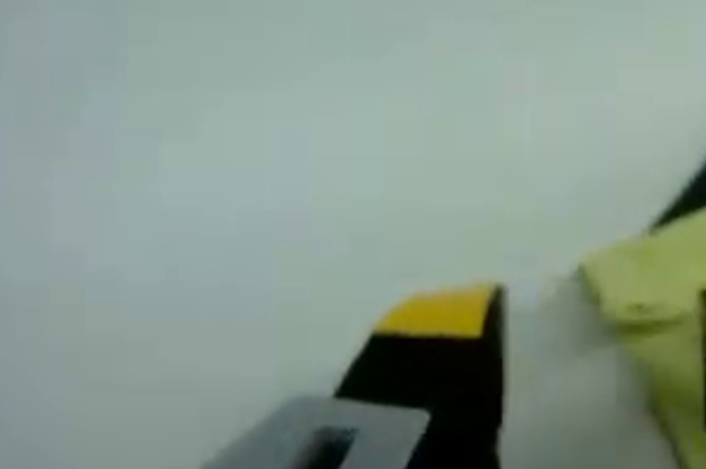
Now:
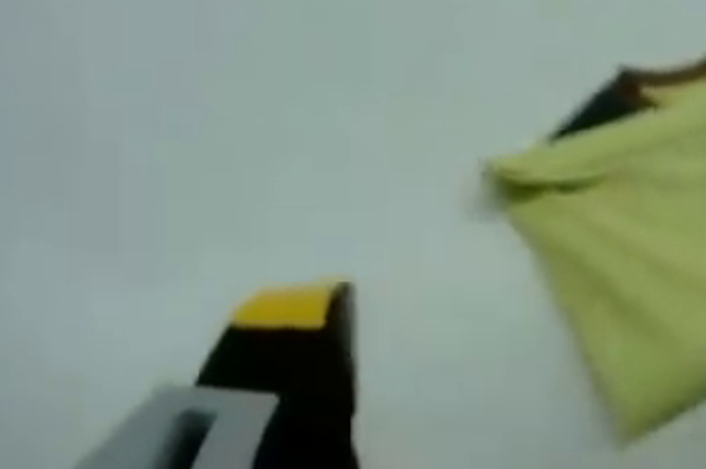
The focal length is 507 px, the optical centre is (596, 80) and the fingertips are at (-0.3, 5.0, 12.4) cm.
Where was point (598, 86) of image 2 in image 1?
out of view
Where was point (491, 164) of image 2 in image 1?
[601, 289]
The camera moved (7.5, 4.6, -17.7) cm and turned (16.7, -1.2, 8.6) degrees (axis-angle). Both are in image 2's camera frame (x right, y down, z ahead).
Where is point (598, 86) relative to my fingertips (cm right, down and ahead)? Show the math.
In image 1: out of view, so can't triangulate
Estimated depth ≈ 37.9 cm
Right of the camera = (x - centre x) · depth / focal length = (598 - 596) · 37.9 / 507 = 0.1 cm
Down from the camera = (y - centre y) · depth / focal length = (86 - 80) · 37.9 / 507 = 0.4 cm
From the fingertips = (right, down, depth) - fingertips = (0.1, 0.4, 37.9) - (-0.3, 5.0, 12.4) = (0.4, -4.6, 25.5) cm
Between the fingers? no
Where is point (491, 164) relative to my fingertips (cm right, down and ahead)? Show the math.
In image 1: (601, 289)
Lens distortion: small
Without the rotation = (601, 289) rotated by (-16.7, 1.2, -8.6) degrees = (663, 487)
Shift in y = 487 - 164 = 323 px
Pixels from centre = 487 - 80 = 407 px
Depth = (focal length · move down - pixels from centre · move ahead) / shift = (507 · 4.6 - 407 · (-17.7)) / 323 = (2332.2 - (-7203.9)) / 323 = 9536.1 / 323 = 29.5 cm
Right of the camera ≈ -6.3 cm
Down from the camera ≈ 5.0 cm
From the fingertips = (right, down, depth) - fingertips = (-6.3, 5.0, 29.5) - (-0.3, 5.0, 12.4) = (-6.0, 0.0, 17.1) cm
Between the fingers? no
